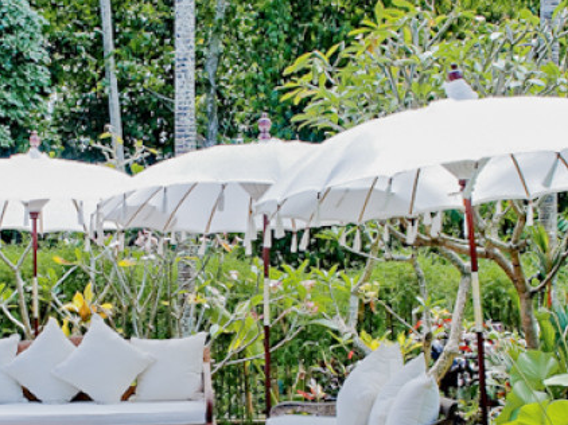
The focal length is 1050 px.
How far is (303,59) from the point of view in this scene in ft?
27.9

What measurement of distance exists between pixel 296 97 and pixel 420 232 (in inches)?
57.8

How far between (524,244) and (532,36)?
1.67 meters

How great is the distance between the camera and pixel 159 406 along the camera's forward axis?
23.0 feet

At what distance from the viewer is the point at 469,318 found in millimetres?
10162

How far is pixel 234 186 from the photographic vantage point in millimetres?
7827

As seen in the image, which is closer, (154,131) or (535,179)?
(535,179)

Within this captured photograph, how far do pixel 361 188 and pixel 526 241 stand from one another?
2229 millimetres

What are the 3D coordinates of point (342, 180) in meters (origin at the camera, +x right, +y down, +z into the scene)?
(0.25, -0.13, 4.63)

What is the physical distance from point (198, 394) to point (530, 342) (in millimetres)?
2482

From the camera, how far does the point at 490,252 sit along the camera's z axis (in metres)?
7.86

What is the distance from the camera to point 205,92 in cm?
1965

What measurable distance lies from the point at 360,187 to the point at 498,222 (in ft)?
7.04

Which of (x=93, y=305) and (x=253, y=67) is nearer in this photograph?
(x=93, y=305)

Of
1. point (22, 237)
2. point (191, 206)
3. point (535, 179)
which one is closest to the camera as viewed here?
point (535, 179)

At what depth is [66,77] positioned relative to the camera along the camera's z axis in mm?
20378

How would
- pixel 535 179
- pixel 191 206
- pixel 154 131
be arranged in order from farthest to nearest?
pixel 154 131
pixel 191 206
pixel 535 179

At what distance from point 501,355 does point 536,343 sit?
1208mm

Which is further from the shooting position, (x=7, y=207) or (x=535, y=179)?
(x=7, y=207)

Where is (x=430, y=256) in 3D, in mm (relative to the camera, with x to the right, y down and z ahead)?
(1664, 511, 12184)

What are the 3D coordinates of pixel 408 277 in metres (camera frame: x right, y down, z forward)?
(1.23, 0.66, 10.57)

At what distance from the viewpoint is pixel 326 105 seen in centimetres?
860

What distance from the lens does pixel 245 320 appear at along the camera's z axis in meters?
9.25
